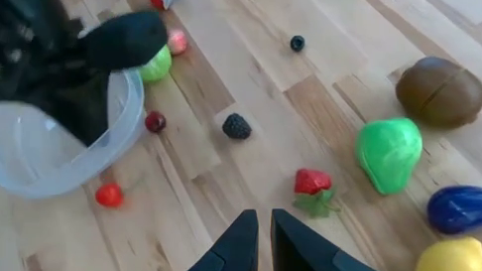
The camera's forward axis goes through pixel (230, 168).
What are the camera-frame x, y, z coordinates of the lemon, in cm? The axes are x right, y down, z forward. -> (14.9, 6.5, 21.7)
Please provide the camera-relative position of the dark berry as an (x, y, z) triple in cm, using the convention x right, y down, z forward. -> (0.2, -4.0, 30.5)
